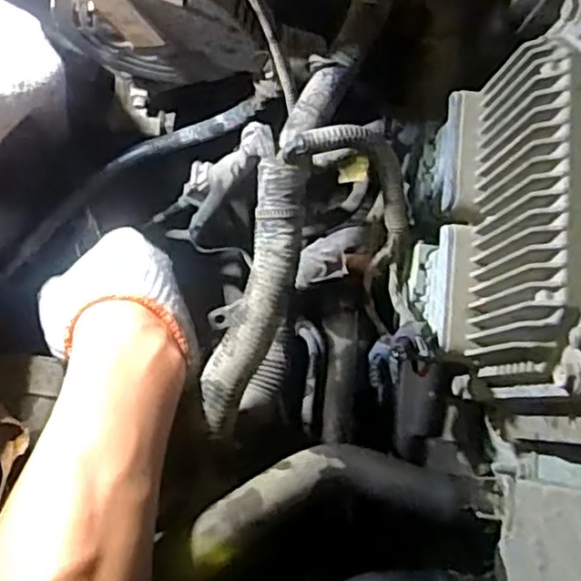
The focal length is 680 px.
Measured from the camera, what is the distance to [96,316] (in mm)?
375

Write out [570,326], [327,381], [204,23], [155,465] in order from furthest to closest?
[327,381] > [204,23] > [155,465] > [570,326]

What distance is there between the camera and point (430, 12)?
0.527 m

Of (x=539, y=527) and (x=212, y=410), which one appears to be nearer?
(x=539, y=527)

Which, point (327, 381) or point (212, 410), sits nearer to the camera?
point (212, 410)

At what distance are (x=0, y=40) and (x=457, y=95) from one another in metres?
0.263

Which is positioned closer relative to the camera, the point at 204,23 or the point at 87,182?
the point at 204,23

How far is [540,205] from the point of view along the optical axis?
341 mm

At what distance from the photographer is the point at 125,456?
30.3 cm

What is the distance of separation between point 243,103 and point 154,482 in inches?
9.90

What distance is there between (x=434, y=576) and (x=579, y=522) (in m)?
0.122

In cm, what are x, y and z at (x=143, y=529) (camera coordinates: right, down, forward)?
(-6.3, 10.1, 29.4)

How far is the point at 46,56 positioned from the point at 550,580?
367mm

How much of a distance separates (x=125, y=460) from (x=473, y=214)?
0.216 metres

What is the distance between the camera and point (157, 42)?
0.373m

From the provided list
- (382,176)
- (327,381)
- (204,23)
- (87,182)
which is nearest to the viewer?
(204,23)

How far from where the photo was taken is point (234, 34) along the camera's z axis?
0.360 m

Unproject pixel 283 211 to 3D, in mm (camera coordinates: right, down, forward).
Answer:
(-4, -43, 373)

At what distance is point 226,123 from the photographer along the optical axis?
0.455 meters

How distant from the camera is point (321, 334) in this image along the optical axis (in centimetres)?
66.5

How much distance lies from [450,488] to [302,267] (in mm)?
154

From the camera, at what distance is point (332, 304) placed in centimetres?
66.4

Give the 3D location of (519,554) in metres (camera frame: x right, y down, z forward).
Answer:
(0.105, 0.121, 0.341)
